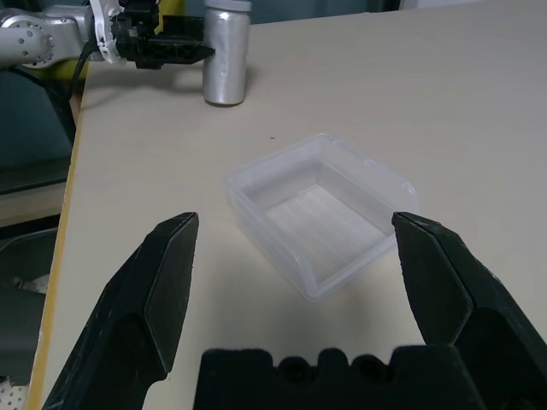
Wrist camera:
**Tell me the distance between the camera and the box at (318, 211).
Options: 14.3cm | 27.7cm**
27.7cm

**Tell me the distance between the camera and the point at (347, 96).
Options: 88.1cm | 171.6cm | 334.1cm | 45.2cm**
45.2cm

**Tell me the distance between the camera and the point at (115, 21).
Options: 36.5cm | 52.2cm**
36.5cm

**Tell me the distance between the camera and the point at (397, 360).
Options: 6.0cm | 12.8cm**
6.0cm

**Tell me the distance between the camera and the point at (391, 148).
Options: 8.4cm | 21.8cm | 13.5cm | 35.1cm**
35.1cm

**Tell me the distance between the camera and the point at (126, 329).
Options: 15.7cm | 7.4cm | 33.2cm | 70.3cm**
7.4cm

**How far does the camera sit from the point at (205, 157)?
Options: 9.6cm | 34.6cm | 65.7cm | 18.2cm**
34.6cm

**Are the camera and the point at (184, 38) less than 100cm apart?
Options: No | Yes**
Yes

